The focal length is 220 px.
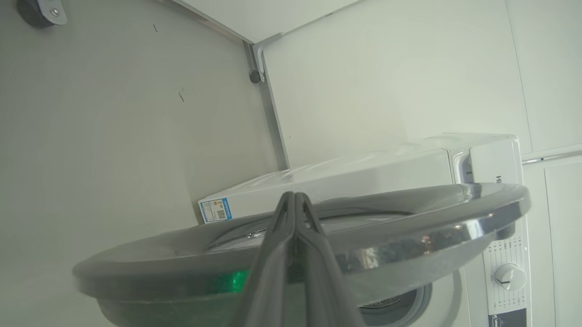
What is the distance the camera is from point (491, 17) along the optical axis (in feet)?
1.675
